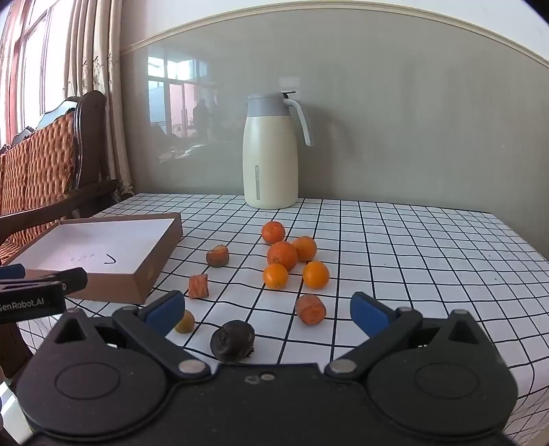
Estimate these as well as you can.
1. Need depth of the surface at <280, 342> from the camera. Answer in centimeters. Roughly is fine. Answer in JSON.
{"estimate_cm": 24}
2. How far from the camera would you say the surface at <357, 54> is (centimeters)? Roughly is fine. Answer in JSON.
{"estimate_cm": 51}
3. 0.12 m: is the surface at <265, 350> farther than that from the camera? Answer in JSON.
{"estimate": true}
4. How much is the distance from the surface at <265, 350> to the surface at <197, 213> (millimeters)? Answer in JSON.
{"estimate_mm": 429}
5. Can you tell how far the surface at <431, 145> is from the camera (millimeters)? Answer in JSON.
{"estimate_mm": 550}
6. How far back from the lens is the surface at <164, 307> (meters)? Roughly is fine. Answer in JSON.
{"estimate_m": 0.10}
